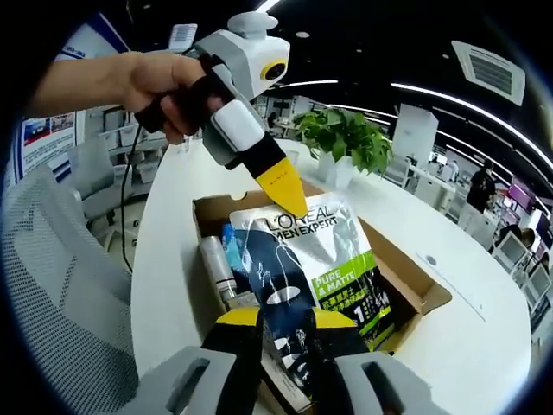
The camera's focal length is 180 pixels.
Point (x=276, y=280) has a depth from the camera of 11 centimeters.
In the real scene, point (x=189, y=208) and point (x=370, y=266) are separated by 39 centimeters, point to point.
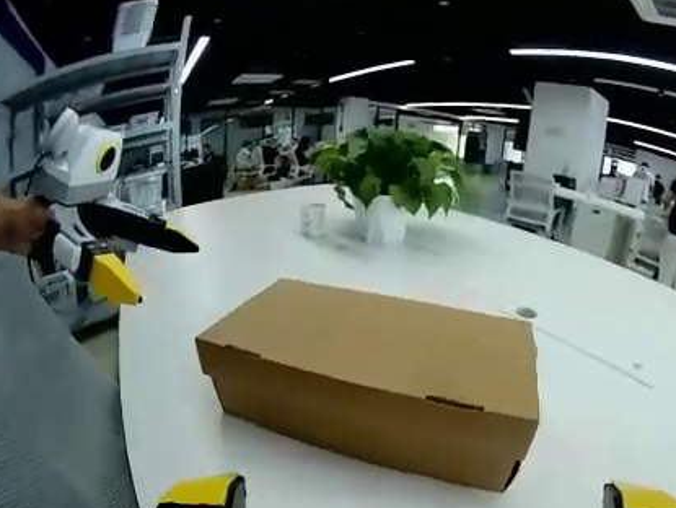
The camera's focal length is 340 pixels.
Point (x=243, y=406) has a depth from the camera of 30 centimeters.
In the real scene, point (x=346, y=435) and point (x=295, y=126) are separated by 699 centimeters, point to point.
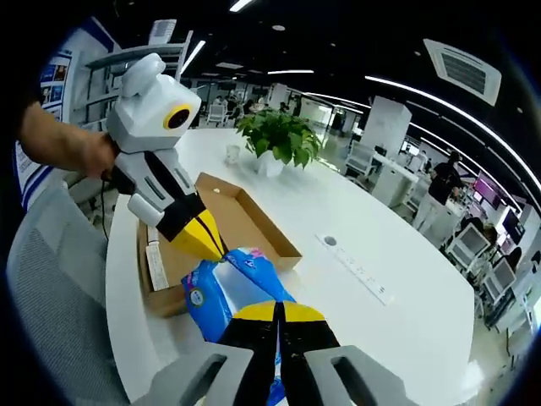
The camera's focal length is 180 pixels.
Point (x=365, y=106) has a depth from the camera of 454 centimeters.
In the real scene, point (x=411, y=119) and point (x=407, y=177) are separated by 387 centimeters, point to point.
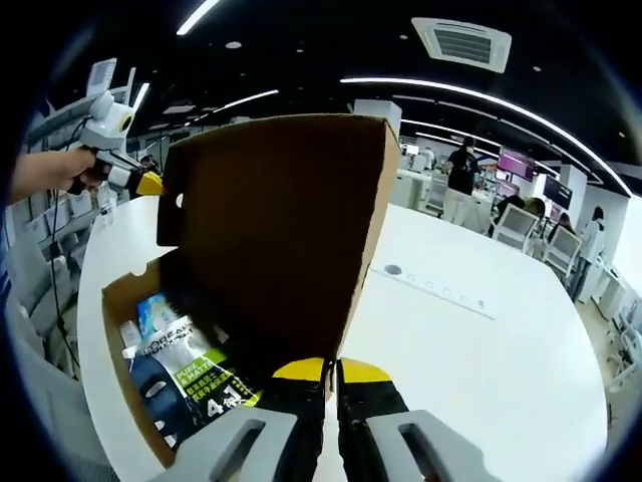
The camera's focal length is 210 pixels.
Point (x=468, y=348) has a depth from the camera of 26 centimeters.
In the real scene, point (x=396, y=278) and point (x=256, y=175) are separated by 34 centimeters, point to point.
